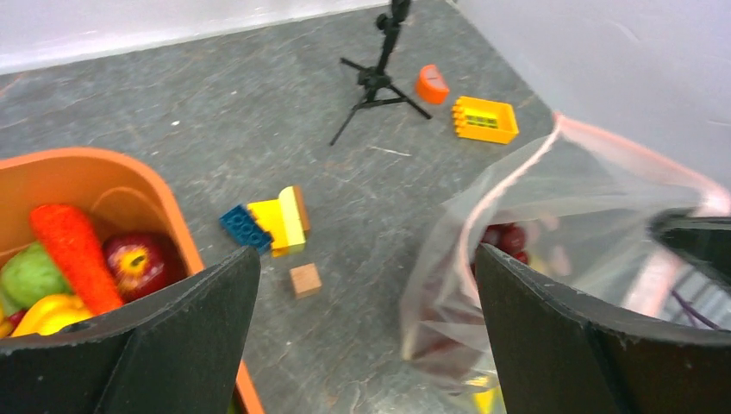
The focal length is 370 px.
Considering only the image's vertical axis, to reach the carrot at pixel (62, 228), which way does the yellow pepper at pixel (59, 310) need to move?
Up
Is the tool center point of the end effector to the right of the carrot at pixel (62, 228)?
Yes
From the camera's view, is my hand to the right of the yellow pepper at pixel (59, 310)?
Yes
